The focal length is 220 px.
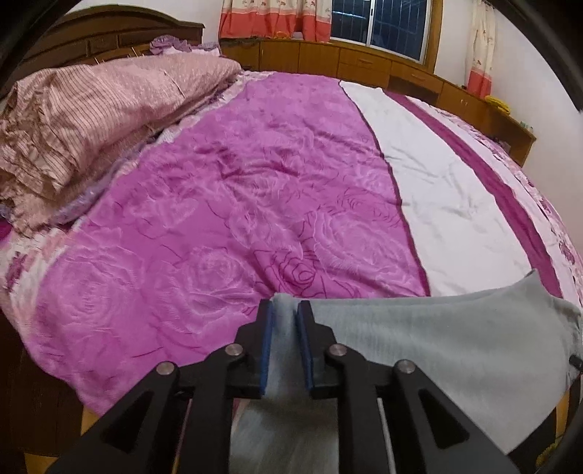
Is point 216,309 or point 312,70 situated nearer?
point 216,309

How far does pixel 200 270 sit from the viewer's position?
17.5 centimetres

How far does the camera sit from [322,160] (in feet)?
1.055

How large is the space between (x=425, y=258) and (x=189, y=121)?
1.703 ft

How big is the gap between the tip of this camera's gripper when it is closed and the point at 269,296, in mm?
35

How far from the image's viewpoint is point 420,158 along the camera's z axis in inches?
14.50

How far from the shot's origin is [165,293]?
155 millimetres

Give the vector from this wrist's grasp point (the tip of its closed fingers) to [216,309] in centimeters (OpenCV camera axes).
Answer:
(-4.8, 0.9, 2.6)

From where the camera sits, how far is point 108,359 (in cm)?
10.6

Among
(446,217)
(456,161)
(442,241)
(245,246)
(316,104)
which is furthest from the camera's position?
(316,104)

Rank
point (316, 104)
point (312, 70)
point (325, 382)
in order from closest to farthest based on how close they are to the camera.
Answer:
point (325, 382) < point (316, 104) < point (312, 70)

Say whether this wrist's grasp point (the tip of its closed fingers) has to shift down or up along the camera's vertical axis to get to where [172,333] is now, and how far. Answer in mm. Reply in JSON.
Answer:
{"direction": "down", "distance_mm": 23}

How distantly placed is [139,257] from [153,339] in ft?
0.286

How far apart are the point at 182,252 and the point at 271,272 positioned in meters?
0.083

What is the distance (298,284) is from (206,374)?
0.106 meters

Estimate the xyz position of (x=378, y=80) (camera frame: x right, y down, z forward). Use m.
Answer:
(0.930, -1.636, 1.558)

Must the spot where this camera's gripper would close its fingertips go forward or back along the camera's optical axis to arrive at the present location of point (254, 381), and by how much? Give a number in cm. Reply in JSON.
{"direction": "back", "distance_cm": 6.3}

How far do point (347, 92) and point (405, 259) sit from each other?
851 mm

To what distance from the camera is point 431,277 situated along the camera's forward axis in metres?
0.179

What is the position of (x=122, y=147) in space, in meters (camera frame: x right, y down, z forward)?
(-0.282, -0.181, 0.292)

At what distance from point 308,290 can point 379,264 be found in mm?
71

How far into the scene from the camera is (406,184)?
0.300 meters

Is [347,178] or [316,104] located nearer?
[347,178]

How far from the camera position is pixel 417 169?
13.33 inches

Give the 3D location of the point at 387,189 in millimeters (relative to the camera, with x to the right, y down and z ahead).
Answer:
(149, -85, 287)

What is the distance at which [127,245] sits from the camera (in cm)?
17.8

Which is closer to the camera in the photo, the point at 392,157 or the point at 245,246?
the point at 245,246
